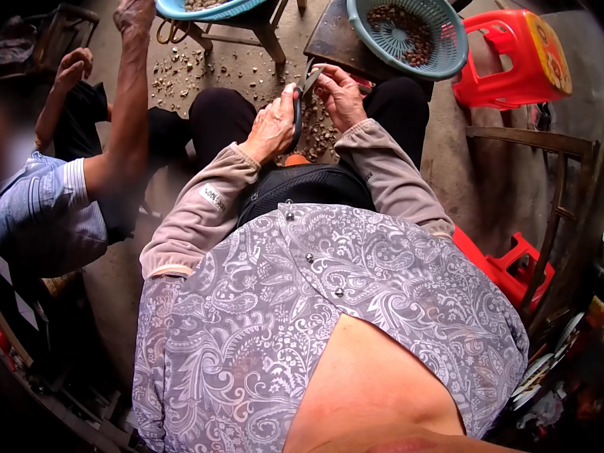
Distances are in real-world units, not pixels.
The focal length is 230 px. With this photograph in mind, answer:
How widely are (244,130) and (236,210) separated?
14.2 cm

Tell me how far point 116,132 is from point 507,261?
60.66 inches

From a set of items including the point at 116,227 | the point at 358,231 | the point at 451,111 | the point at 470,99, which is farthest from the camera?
the point at 451,111

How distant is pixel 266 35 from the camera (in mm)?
456

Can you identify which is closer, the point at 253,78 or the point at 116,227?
the point at 116,227

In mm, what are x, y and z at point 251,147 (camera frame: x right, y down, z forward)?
(-80, -125, 350)

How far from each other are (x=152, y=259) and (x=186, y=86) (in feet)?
2.543

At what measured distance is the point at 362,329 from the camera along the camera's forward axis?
17.9 centimetres

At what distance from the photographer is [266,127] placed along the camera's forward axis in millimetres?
358

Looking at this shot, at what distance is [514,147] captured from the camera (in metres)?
0.794

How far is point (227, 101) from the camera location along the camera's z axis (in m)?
0.352

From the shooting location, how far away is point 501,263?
86.1 cm

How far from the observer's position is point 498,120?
700 mm

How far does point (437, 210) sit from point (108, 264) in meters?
1.487

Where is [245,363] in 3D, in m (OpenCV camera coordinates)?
(-0.045, 0.110, 0.159)

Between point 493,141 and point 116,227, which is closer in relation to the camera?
point 116,227

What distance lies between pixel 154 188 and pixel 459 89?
133.8 centimetres

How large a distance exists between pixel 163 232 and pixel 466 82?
1.052 m

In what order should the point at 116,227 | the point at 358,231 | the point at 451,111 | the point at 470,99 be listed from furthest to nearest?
1. the point at 451,111
2. the point at 470,99
3. the point at 116,227
4. the point at 358,231

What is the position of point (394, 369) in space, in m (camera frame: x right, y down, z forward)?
(0.071, 0.111, 0.145)

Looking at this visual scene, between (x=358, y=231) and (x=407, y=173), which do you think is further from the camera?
(x=407, y=173)

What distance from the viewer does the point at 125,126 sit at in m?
0.261

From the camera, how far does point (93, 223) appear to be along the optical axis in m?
0.424
